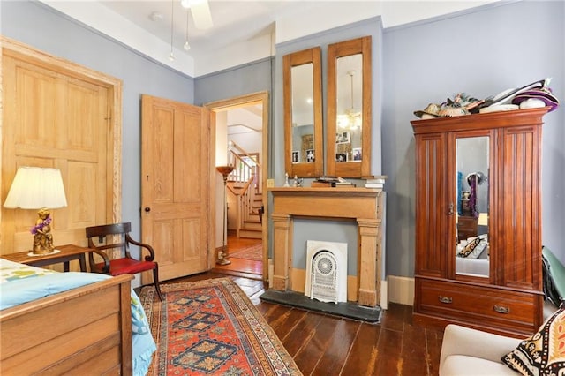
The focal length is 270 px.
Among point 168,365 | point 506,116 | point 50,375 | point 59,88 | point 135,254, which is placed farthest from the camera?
point 135,254

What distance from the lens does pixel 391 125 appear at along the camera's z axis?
2.93 meters

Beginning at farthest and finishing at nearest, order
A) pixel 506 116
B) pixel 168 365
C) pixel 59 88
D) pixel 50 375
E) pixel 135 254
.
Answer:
pixel 135 254 > pixel 59 88 > pixel 506 116 > pixel 168 365 > pixel 50 375

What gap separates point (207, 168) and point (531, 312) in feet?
12.3

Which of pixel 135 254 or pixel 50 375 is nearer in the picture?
pixel 50 375

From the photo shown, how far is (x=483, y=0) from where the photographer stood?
8.27 ft

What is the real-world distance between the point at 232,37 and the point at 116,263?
10.0 feet

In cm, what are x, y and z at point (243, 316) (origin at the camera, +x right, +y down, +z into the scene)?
(-36, 119, 254)

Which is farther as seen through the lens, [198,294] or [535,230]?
[198,294]

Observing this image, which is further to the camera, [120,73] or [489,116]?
[120,73]

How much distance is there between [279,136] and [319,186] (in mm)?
834

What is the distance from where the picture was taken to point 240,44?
3.80m

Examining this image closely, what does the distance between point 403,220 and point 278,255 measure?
1.41m

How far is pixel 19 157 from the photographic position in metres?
2.46

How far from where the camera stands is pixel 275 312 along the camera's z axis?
8.70ft

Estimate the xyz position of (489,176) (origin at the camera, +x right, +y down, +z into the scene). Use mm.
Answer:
(1680, -97, 2219)

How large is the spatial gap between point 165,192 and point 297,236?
71.4 inches

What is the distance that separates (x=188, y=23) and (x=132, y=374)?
3520 millimetres

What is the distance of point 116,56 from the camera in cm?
314

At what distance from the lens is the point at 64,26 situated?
267 cm

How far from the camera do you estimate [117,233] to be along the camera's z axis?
116 inches

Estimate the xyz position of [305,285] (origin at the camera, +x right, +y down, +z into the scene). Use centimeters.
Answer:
(25, 105, 296)

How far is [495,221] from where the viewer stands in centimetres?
219
